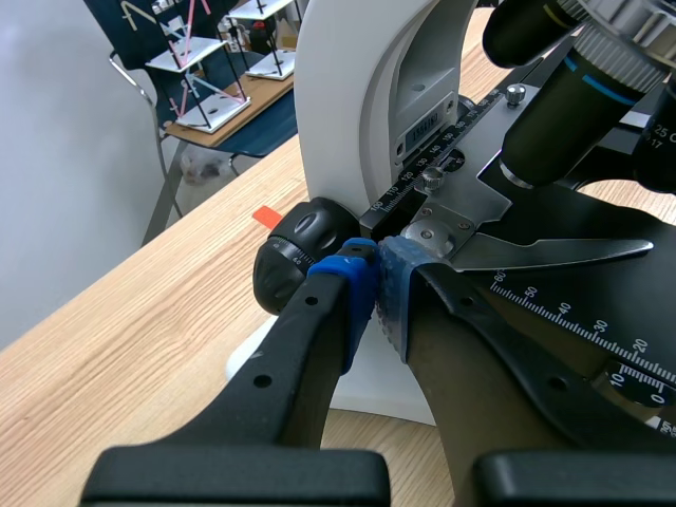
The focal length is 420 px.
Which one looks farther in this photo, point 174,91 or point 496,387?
point 174,91

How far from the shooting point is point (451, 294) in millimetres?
95

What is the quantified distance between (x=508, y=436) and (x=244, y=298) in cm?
31.9

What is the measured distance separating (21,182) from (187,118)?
44.0cm

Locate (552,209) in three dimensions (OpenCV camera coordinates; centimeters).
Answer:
(7.1, -1.7, 13.8)

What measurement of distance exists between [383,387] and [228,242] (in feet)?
0.77

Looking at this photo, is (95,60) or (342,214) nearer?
(342,214)

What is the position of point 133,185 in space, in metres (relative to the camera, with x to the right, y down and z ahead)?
(-0.664, -0.242, 1.317)

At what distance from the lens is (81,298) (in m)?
0.40

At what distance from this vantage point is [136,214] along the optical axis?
52.87 inches

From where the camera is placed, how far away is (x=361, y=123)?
164 millimetres

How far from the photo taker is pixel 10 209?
1.02 meters

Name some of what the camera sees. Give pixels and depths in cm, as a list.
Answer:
- slide clip (528,252): 12.9 cm

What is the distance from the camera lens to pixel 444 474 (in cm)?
25.9

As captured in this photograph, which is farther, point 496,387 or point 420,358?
point 420,358

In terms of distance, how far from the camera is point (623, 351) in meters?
0.11

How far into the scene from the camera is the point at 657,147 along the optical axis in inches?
4.91

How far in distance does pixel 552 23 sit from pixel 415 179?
2.53 inches
